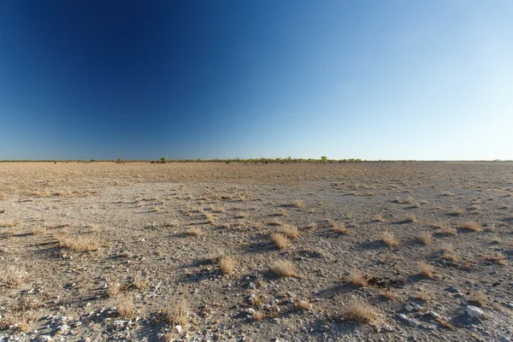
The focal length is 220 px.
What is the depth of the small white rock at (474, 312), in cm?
366.4
